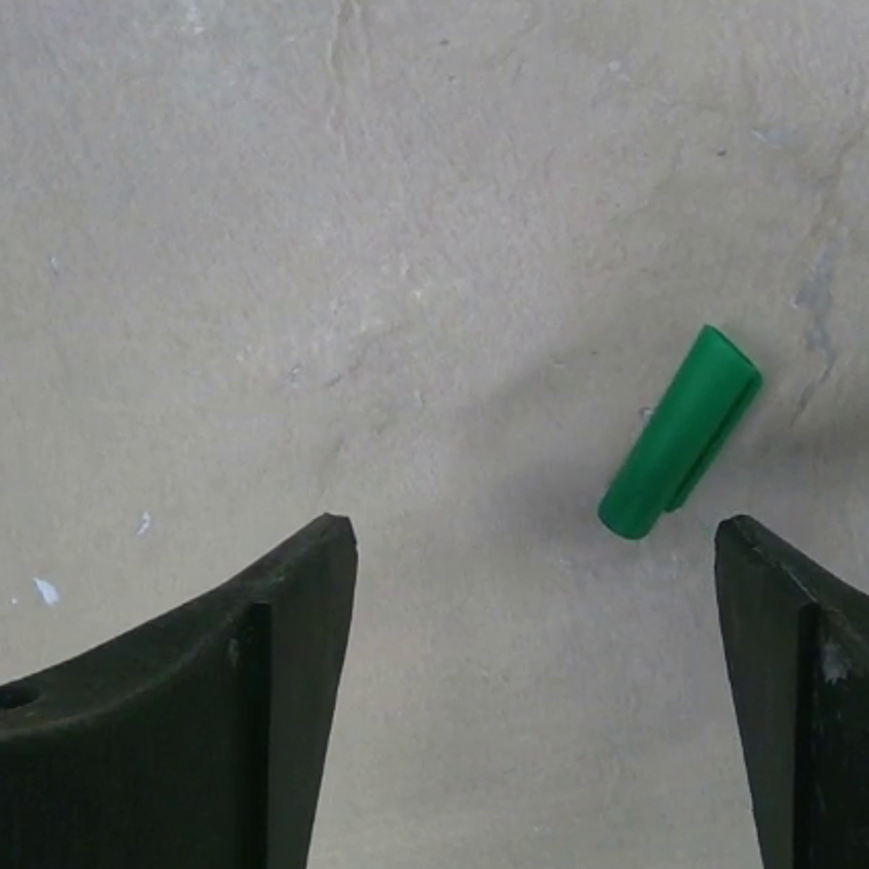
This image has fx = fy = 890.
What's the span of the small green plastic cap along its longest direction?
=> about 4.1 centimetres
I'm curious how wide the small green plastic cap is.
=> about 1.4 centimetres
